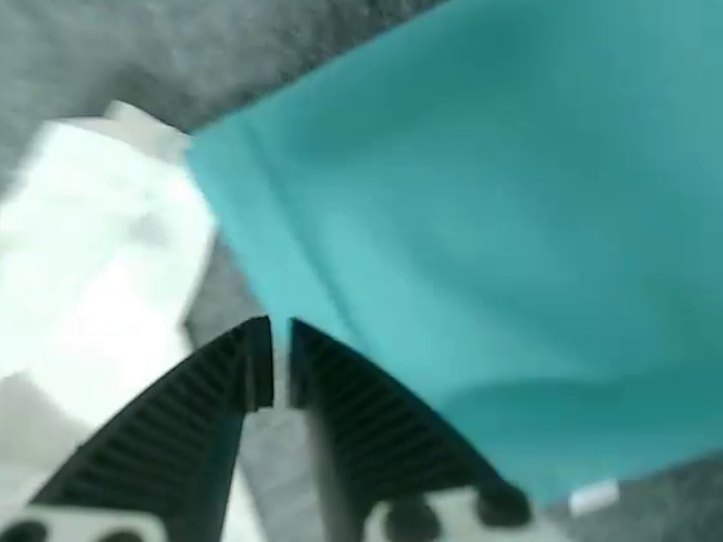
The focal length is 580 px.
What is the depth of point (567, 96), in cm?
17.1
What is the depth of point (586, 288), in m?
0.177
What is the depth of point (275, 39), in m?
0.180
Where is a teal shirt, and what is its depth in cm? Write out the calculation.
Pixel: (478, 208)
Opposite edges: (436, 7), (671, 466)
Size in the image = √((671 - 436)² + (466 - 7)²) = 516 px
Actual size ≈ 15.7 cm
Depth = focal length × actual size / size in the image = 580 × 15.7 / 516 = 17.6 cm
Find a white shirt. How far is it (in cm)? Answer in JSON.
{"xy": [66, 258], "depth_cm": 16.2}
